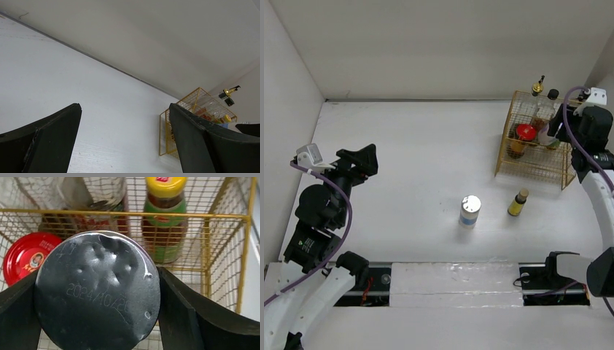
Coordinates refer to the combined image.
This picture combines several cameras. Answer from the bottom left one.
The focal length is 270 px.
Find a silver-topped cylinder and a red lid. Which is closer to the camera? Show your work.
Silver-topped cylinder: pixel (97, 293), depth ≈ 11.9 cm
Red lid: pixel (31, 256), depth ≈ 25.8 cm
Depths: 11.9 < 25.8
Answer: silver-topped cylinder
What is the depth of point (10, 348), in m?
0.094
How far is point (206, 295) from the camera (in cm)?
38.2
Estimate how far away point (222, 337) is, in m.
0.060
